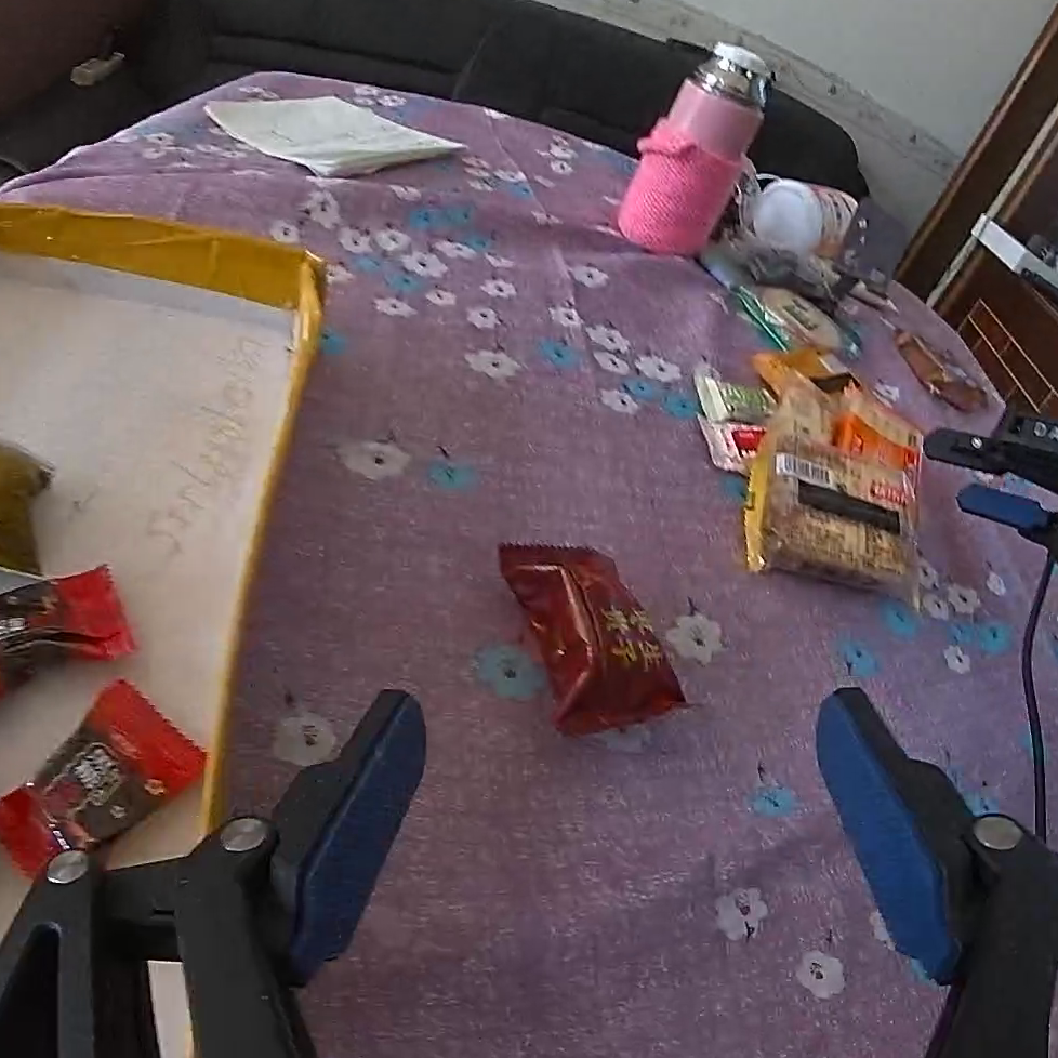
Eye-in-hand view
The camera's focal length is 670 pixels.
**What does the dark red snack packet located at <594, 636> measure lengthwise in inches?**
2.6 inches.

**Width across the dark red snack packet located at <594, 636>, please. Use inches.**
1.5 inches.

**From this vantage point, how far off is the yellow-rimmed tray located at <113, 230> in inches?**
8.9 inches.

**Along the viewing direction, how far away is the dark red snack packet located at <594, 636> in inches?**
8.1 inches.

